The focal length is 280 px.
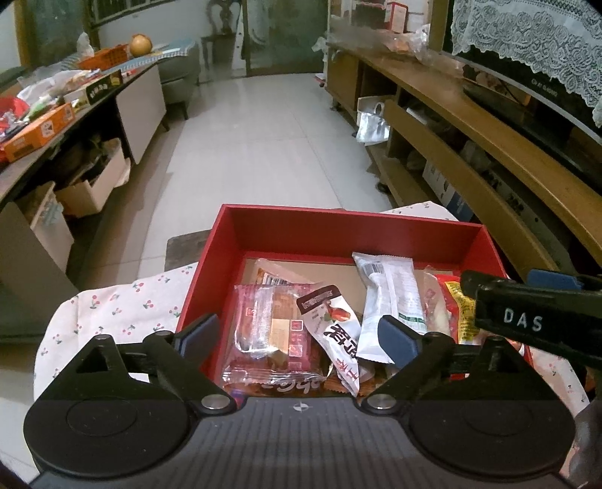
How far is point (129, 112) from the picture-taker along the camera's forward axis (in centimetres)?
75.0

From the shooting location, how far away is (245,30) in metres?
1.835

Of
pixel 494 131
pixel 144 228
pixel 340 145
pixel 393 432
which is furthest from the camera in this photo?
pixel 340 145

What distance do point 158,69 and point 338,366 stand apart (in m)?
1.460

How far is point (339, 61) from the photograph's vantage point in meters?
1.077

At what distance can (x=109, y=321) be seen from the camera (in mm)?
249

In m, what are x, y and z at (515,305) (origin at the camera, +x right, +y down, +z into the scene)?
(0.100, 0.024, 0.102)

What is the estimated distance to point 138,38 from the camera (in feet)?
3.498

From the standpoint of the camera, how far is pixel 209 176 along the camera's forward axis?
0.945m

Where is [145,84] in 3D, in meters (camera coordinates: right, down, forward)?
(-0.640, -0.703, 0.875)

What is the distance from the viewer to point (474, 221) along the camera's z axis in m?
0.501

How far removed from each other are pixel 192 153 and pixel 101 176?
51.8 centimetres

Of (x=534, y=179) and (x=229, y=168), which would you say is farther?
(x=229, y=168)

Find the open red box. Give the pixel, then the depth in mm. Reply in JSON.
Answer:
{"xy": [339, 226], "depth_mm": 282}

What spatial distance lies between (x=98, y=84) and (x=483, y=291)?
2.870 feet

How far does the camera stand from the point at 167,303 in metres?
0.274

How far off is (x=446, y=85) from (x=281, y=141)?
0.725 meters

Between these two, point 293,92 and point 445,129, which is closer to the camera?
point 445,129
